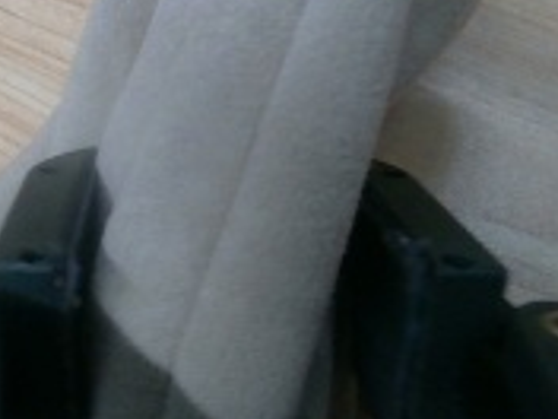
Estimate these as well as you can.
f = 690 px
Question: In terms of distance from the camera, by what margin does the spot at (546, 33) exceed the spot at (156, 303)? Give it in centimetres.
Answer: 5.4 cm

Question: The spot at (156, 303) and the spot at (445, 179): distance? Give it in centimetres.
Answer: 6.3 cm

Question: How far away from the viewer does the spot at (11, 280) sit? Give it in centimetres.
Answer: 6.8 cm

